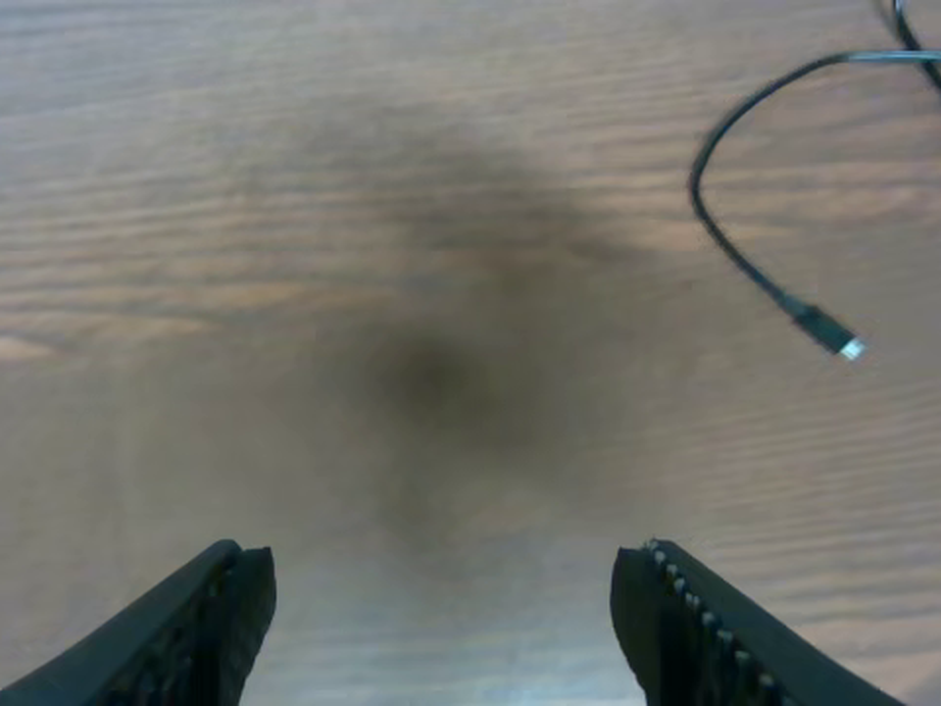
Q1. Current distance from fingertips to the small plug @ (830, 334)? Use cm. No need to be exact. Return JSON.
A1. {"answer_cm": 25}

